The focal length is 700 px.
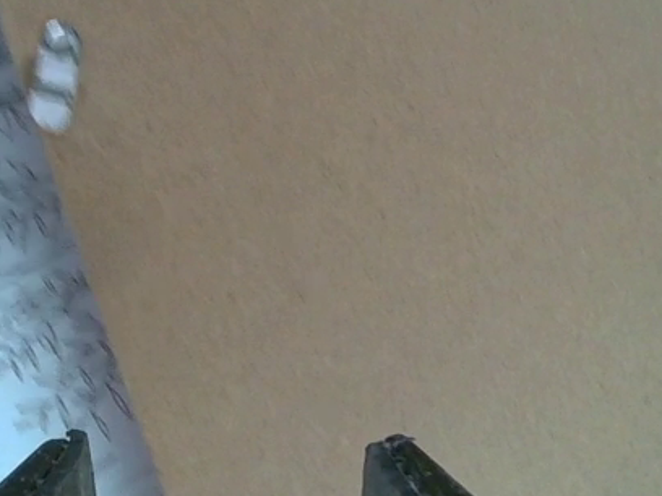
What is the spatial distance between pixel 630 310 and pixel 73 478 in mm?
195

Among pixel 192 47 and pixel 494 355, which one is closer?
pixel 192 47

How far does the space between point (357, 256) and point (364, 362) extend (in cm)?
2.6

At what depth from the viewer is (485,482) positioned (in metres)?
0.197

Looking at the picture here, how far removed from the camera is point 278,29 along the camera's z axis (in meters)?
0.174

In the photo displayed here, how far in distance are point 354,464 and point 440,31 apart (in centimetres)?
12.0

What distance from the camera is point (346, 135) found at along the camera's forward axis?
183 millimetres

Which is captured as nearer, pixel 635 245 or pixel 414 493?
pixel 414 493

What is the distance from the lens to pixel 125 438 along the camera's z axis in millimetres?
159

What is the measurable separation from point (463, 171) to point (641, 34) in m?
0.096

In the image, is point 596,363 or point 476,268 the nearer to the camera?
point 476,268

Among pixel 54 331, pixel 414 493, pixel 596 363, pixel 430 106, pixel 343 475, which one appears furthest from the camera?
pixel 596 363

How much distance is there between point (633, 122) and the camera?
24.4 centimetres

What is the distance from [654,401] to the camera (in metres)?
0.236

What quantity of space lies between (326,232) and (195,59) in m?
0.053

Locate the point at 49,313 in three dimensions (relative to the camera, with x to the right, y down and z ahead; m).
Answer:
(-0.064, 0.015, 0.152)

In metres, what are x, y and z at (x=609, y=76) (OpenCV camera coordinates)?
(0.088, -0.055, 0.240)

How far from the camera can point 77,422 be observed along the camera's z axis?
0.153 meters

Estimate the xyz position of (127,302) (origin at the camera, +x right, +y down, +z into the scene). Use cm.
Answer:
(-4.4, 1.2, 14.8)

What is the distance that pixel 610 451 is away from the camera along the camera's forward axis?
0.732 ft

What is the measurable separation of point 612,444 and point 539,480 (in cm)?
3.1

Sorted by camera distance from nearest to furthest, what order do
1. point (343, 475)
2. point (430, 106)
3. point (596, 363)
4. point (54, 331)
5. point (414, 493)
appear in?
point (414, 493) → point (54, 331) → point (343, 475) → point (430, 106) → point (596, 363)

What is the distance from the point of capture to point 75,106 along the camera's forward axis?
144 millimetres
